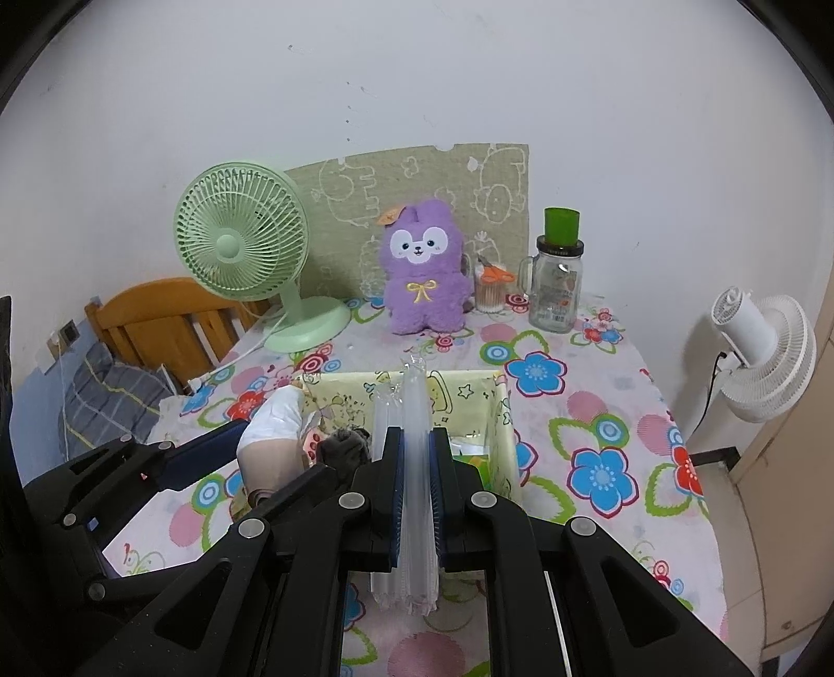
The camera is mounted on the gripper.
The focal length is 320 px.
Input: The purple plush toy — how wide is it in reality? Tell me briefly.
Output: My estimate is 11.8 centimetres.
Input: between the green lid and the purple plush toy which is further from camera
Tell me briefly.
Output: That's the purple plush toy.
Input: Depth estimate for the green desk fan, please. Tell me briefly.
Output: The green desk fan sits about 35.1 centimetres away.
